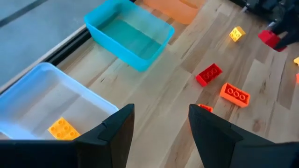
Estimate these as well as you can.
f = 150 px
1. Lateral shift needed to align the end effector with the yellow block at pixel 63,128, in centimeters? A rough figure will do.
left by 17 centimeters
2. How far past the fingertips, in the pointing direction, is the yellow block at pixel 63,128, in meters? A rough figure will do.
approx. 0.14 meters
